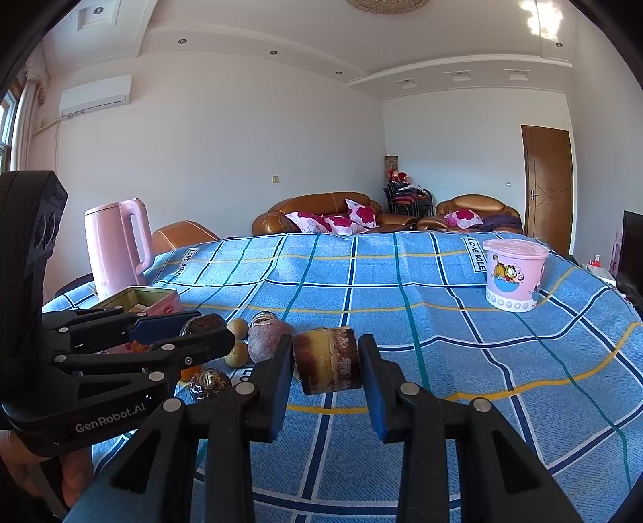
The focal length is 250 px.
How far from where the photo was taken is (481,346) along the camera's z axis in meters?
0.21

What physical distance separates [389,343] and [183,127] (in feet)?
8.93

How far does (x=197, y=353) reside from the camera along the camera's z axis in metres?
0.12

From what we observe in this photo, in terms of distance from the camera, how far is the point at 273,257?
0.48 metres

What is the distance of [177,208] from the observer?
2.05 meters

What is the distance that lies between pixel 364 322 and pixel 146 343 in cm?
22.5

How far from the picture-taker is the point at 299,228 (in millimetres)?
2454

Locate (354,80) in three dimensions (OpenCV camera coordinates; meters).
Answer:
(0.493, -3.234, 3.101)

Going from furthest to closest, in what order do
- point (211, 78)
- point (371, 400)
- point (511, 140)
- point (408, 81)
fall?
point (408, 81), point (511, 140), point (211, 78), point (371, 400)

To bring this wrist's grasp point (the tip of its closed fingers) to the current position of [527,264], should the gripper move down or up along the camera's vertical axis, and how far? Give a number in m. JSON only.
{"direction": "up", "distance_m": 0.052}

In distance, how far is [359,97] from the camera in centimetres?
347.3

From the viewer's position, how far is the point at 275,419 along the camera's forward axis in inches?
2.78

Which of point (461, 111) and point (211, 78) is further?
point (461, 111)

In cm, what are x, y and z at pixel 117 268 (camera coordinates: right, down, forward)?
(-45.3, -1.9, 40.0)

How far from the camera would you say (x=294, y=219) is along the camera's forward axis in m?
2.50

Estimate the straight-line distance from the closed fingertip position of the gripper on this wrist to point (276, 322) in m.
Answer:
0.09

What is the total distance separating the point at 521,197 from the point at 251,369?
14.018 ft

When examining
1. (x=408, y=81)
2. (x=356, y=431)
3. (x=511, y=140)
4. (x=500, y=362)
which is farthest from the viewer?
(x=408, y=81)

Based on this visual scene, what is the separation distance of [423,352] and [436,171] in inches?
170.65

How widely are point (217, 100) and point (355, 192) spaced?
2465 millimetres

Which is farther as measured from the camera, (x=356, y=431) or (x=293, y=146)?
(x=293, y=146)

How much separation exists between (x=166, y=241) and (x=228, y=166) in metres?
1.53

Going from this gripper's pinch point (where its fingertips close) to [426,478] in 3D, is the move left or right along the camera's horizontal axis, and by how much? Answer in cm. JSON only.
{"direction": "right", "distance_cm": 2.3}

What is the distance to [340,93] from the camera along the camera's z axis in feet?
10.45

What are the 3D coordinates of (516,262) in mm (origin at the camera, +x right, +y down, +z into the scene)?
(240, -18, 240)

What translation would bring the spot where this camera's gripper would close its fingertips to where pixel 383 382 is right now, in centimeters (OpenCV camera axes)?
(2.0, 0.2, -4.7)
